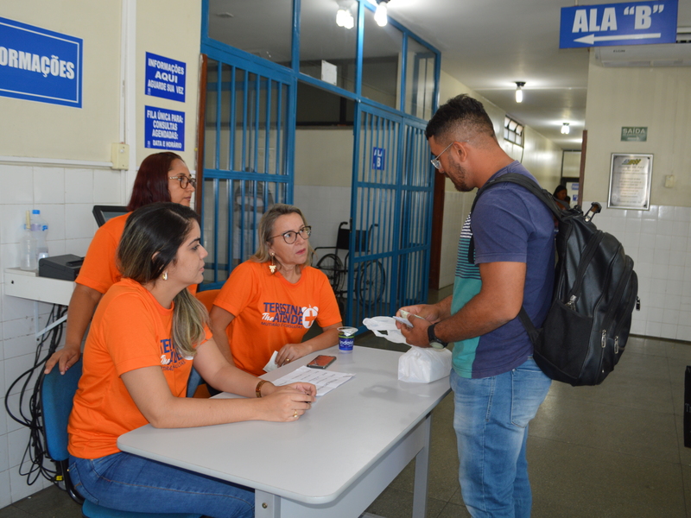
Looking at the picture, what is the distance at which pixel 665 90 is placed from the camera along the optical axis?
5.82 meters

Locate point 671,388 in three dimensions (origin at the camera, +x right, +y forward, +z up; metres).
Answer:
(2.58, 4.43, -1.03)

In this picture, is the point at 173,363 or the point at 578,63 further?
the point at 578,63

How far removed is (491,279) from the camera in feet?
4.99

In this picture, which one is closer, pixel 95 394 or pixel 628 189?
pixel 95 394

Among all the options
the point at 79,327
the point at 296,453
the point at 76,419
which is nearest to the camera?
the point at 296,453

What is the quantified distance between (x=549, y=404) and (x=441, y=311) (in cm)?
234

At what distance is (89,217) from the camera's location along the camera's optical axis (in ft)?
8.96

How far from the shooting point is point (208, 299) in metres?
2.58

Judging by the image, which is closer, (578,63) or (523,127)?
(578,63)

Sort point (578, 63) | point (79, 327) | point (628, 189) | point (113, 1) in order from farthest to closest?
point (578, 63) → point (628, 189) → point (113, 1) → point (79, 327)

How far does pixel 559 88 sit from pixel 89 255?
8.35 metres

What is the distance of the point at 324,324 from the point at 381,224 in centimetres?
341

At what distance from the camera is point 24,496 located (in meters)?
2.56

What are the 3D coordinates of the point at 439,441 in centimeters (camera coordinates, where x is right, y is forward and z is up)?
(56, 332, -108)

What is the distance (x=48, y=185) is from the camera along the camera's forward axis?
8.26 ft

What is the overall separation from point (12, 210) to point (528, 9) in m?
4.65

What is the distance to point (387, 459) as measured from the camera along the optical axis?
1.85 metres

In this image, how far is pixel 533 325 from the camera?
1606 mm

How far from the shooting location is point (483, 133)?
5.63 ft

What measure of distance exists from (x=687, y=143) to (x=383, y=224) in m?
3.24

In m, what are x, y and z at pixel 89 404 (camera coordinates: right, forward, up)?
(-0.74, 1.62, -0.42)

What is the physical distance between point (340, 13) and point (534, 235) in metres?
3.92
